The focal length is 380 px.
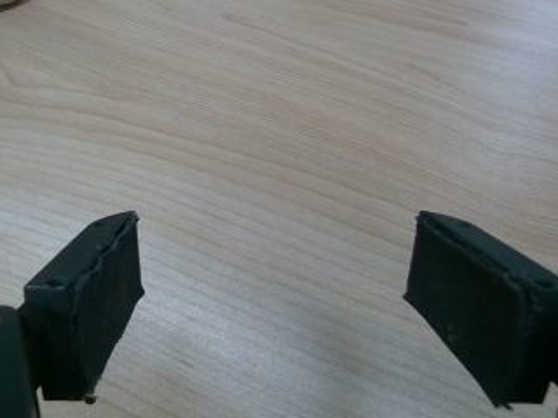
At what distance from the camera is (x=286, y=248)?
0.496 ft

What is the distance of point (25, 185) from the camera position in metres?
0.154

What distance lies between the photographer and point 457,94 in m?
0.210

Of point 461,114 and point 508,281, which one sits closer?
point 508,281

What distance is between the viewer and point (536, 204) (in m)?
0.175

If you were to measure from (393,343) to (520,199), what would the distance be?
0.302 ft

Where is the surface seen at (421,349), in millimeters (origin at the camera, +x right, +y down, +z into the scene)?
(48, 48, 136)

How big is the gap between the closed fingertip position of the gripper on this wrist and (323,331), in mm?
46

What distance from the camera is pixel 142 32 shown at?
0.217 m

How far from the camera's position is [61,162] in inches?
6.37

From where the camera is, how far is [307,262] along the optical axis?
0.488ft

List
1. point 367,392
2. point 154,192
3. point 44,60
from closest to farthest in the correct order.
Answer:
point 367,392, point 154,192, point 44,60

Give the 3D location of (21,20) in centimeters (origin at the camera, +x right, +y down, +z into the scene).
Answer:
(-15.7, -11.6, 21.5)

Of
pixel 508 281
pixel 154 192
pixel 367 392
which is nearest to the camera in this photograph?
pixel 508 281

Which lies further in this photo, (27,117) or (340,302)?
(27,117)

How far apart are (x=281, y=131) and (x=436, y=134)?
76 millimetres

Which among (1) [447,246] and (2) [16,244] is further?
(2) [16,244]

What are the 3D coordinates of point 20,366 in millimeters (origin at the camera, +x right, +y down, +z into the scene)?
(-37, 23, 50)

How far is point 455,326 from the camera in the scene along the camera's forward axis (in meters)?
0.084

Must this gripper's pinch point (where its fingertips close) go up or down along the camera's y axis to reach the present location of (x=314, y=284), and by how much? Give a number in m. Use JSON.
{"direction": "down", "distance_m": 0.022}

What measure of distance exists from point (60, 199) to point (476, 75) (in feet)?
0.735

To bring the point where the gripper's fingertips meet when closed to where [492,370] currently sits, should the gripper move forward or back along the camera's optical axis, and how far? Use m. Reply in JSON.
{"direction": "back", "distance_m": 0.038}

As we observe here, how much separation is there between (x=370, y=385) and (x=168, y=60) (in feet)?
0.609

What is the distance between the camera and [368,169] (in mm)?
176

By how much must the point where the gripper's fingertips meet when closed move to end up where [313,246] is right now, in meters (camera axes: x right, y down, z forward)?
(0.016, 0.008, 0.040)
